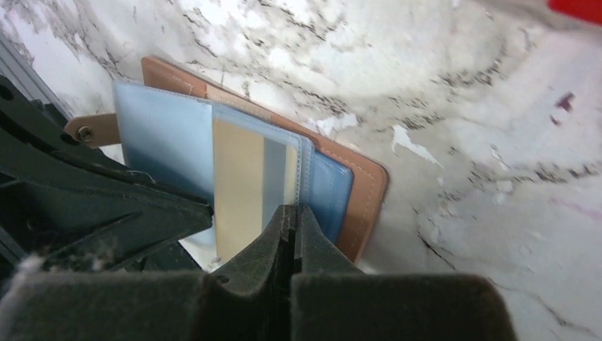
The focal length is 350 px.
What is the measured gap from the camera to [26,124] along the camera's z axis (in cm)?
16.5

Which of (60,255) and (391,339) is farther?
(60,255)

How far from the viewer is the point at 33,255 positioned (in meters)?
0.160

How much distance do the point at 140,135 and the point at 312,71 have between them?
121mm

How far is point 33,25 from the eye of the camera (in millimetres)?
322

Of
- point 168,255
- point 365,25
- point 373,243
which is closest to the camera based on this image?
point 365,25

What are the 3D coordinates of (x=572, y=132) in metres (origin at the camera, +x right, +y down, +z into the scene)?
(0.069, -0.010, 0.085)

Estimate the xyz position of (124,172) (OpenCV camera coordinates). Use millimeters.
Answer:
(-91, 1, 180)

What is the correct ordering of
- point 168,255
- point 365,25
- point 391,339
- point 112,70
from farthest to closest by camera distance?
point 168,255
point 112,70
point 365,25
point 391,339

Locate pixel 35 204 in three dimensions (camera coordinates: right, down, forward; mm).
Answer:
(-121, 15, 160)

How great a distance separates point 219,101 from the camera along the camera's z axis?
0.173 m

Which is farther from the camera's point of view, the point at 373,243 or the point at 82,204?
the point at 82,204

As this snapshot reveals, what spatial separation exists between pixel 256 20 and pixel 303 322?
136mm

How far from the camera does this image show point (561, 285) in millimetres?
98

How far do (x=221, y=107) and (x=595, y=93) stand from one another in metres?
0.138

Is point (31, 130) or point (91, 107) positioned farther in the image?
point (91, 107)

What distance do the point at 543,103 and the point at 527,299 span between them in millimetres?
62

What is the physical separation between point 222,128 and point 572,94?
5.28 inches

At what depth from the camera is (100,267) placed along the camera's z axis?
7.11 inches

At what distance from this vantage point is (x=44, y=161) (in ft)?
0.509

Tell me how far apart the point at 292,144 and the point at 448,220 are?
6.6 cm

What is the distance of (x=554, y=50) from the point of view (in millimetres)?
82

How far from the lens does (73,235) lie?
16.9cm
